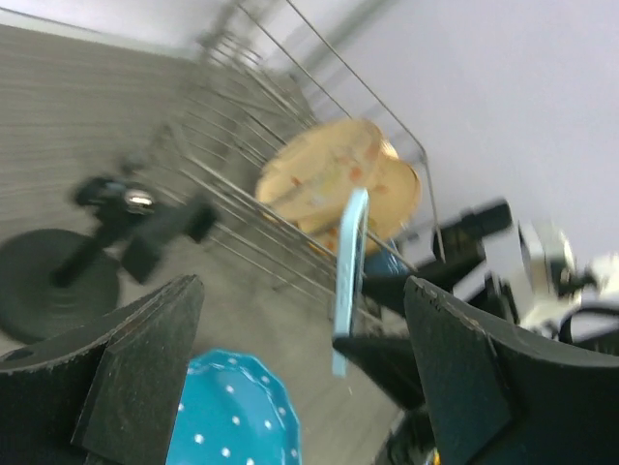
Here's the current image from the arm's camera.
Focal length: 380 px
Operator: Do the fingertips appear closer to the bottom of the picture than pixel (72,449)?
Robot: No
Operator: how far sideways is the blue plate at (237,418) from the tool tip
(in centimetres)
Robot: Left by 7.7 centimetres
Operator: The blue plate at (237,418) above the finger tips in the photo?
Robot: No
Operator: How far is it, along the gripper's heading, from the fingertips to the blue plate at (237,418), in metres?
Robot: 0.029 metres
